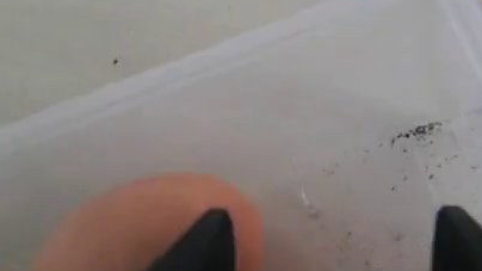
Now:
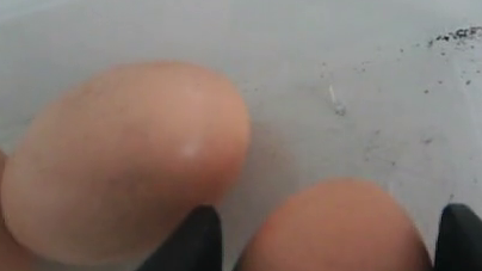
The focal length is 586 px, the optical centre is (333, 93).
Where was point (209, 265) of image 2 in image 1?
on the gripper
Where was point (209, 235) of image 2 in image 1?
on the gripper
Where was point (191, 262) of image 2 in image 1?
on the gripper
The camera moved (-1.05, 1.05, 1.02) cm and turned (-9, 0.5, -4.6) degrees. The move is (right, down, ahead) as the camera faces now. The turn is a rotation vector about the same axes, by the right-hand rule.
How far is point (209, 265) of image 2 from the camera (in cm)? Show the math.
Match in image 1: it moves with the camera, so can't triangulate
Estimated depth ≈ 10.0 cm
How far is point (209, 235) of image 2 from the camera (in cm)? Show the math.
Match in image 1: it moves with the camera, so can't triangulate
Estimated depth ≈ 10.3 cm
